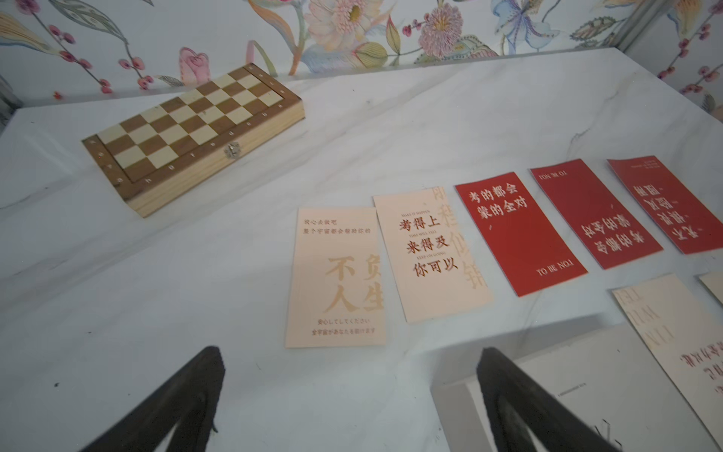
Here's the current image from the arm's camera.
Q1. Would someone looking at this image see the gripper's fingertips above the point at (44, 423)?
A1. Yes.

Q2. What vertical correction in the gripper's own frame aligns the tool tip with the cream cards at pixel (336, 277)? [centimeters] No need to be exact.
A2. Shift 8 centimeters down.

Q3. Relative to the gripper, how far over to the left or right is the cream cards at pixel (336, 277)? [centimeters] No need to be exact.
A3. 2 centimeters to the left.

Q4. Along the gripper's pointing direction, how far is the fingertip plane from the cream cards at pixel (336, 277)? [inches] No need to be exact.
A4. 6 inches in the pointing direction.

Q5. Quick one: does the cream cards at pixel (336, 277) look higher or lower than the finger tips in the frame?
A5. In the frame, the cream cards at pixel (336, 277) appears higher than the finger tips.

